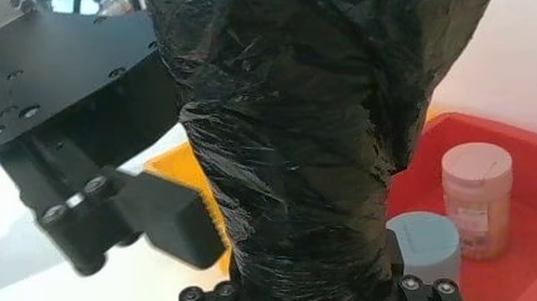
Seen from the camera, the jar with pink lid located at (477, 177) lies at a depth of 34.9 centimetres.
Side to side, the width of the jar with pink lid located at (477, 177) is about 4.6 centimetres.
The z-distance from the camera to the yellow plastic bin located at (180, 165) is 50.1 centimetres.
